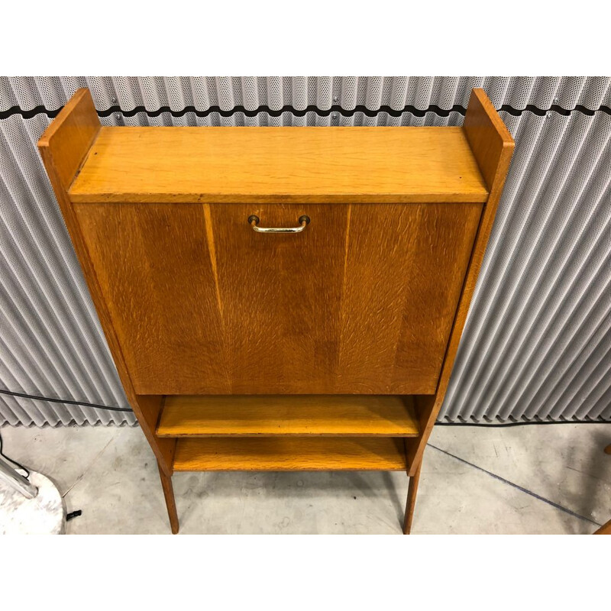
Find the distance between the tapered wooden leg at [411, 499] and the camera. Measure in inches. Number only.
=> 87.7
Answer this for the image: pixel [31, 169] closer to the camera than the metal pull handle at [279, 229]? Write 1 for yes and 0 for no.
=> 0
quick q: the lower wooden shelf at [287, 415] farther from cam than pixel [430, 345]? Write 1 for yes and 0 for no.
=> 1
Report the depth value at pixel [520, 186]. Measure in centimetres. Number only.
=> 185.8
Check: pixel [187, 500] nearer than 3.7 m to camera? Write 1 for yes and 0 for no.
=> 1
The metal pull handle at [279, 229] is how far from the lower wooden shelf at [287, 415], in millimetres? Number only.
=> 741
